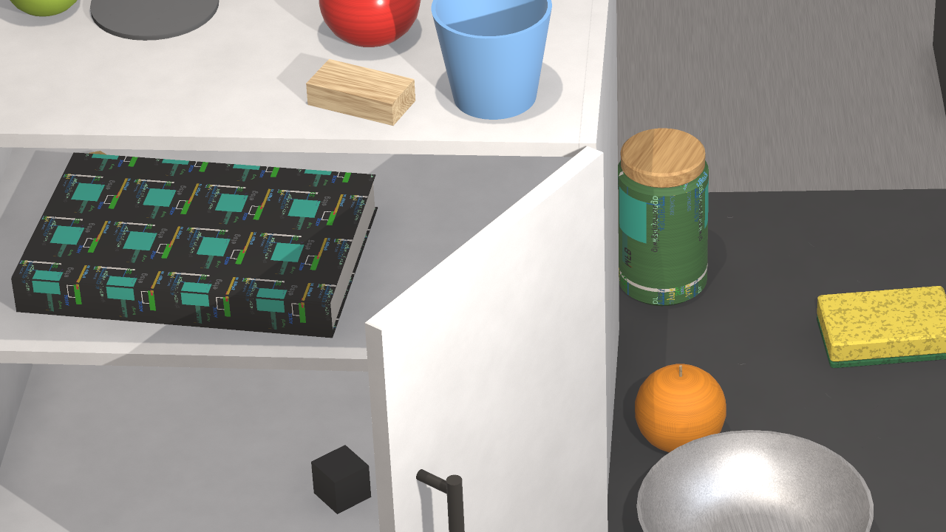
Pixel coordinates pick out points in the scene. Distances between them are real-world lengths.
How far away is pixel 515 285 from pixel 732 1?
2.492 metres

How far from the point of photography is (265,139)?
2111 mm

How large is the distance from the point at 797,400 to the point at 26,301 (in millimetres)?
651

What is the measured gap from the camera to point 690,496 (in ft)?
7.799

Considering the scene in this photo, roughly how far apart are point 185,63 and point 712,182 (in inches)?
78.24

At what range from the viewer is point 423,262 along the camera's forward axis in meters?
2.316

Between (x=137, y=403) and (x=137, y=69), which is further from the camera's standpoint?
(x=137, y=403)

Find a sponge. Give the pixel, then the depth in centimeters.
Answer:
(883, 326), 252.6 centimeters

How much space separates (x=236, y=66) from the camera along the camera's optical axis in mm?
2187

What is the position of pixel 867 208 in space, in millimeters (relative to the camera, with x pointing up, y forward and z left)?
(52, 2708, -356)

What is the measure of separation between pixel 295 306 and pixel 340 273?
1.84 inches

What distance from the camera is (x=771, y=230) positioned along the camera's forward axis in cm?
268.7

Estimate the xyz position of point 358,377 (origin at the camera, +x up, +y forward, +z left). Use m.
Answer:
(-0.093, 2.520, 0.097)

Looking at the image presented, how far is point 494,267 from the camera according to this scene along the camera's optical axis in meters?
2.017

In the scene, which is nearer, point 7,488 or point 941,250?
point 7,488

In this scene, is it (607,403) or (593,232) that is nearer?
(593,232)

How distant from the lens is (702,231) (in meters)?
2.571

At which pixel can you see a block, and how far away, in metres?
(341, 479), 2.365 metres

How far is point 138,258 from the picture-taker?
2.278 m
